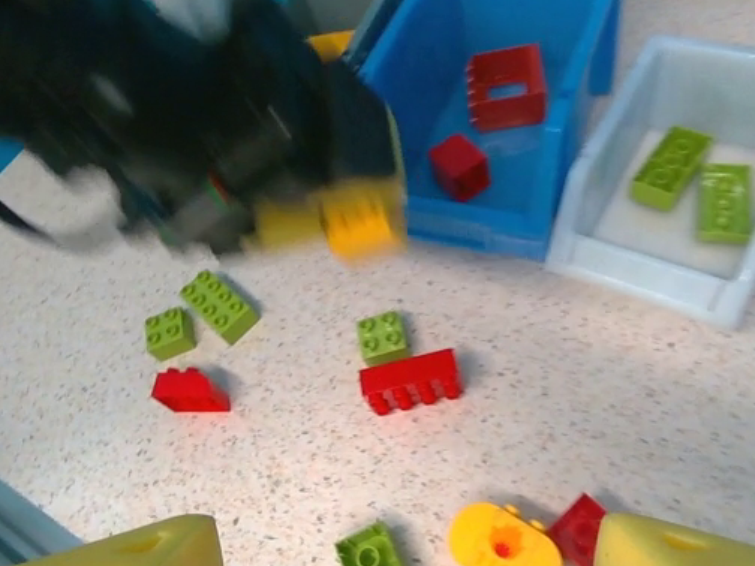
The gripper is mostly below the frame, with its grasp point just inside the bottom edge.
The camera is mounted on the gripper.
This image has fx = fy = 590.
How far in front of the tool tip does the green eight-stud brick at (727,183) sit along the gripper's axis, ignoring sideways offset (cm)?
34.6
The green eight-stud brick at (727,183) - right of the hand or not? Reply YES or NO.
YES
